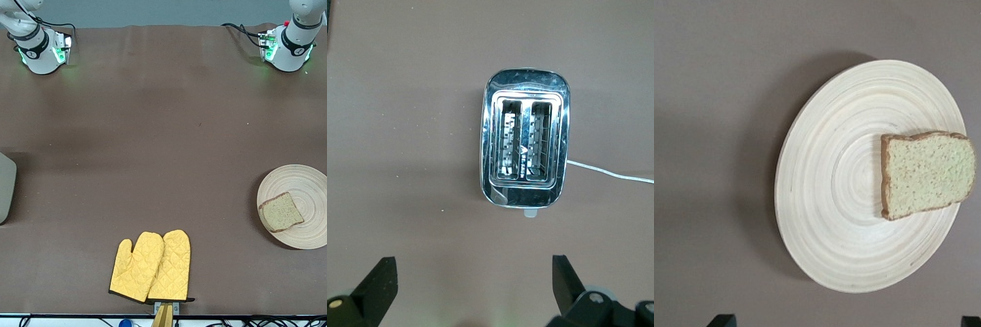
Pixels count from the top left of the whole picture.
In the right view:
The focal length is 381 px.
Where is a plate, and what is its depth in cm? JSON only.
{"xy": [835, 191], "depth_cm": 47.9}
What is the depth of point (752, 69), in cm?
39.3
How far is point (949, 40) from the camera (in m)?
0.550
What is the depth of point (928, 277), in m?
0.657
